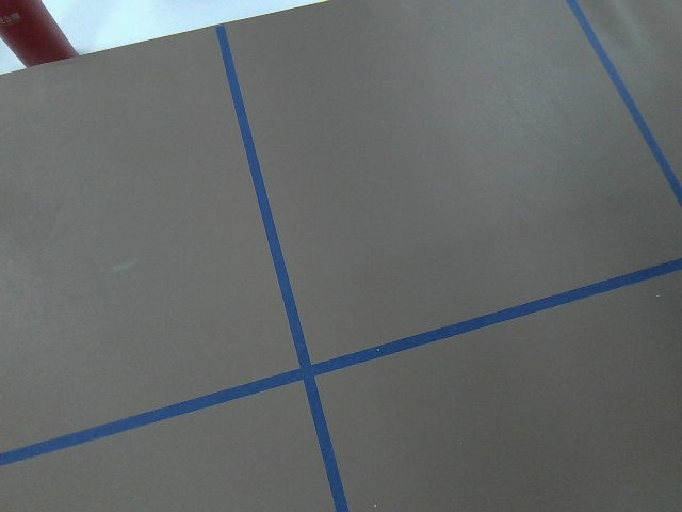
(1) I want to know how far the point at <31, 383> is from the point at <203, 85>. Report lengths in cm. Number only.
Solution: 33.2
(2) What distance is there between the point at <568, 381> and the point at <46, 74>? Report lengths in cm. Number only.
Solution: 60.8
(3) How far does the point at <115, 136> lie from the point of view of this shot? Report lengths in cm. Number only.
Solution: 50.8
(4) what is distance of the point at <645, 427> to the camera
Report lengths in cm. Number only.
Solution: 42.3
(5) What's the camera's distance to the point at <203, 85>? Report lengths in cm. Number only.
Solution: 52.8
